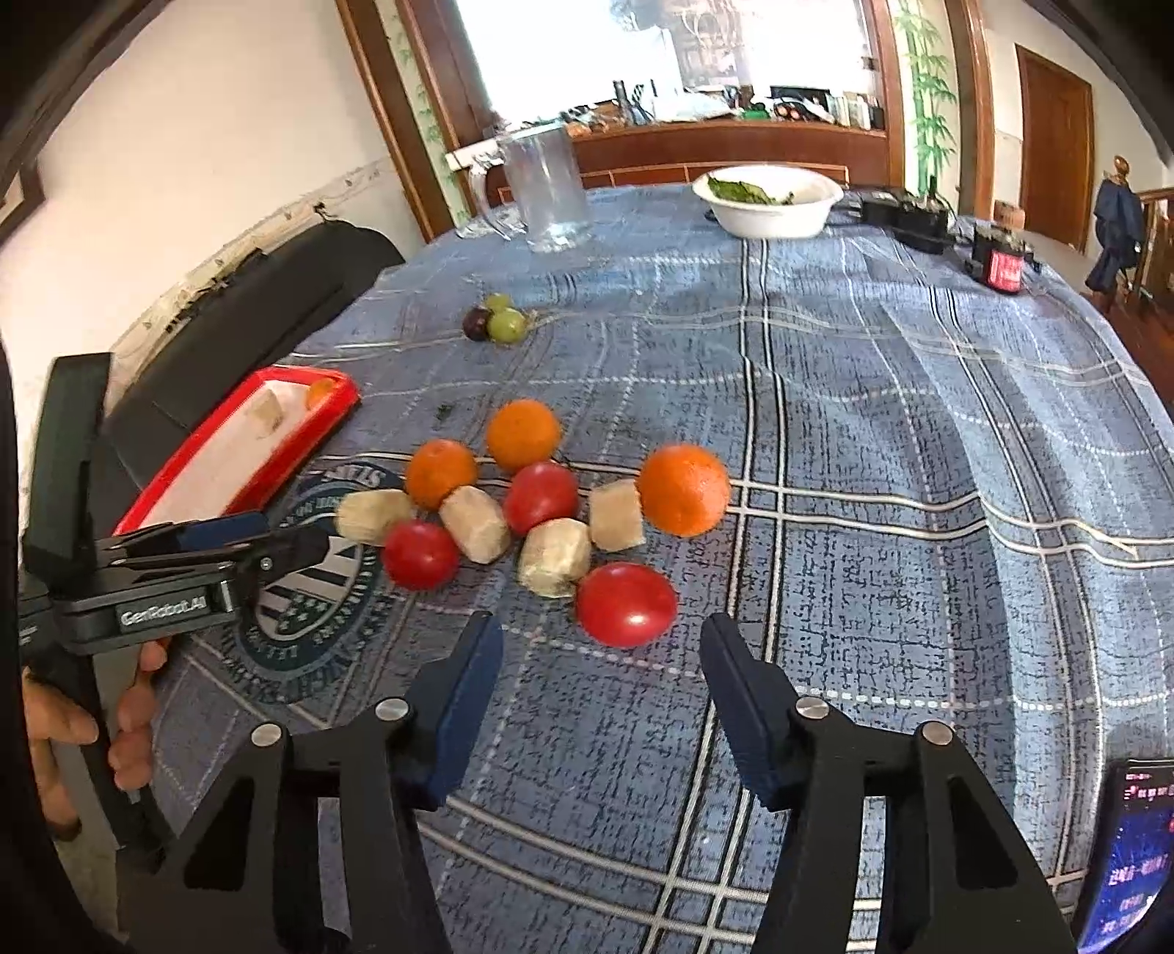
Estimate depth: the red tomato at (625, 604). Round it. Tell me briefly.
14 centimetres or so.

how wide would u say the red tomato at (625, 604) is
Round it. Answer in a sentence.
I'd estimate 3 centimetres.

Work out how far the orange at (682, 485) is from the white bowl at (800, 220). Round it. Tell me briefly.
Roughly 34 centimetres.

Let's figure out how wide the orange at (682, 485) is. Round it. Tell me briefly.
roughly 3 centimetres

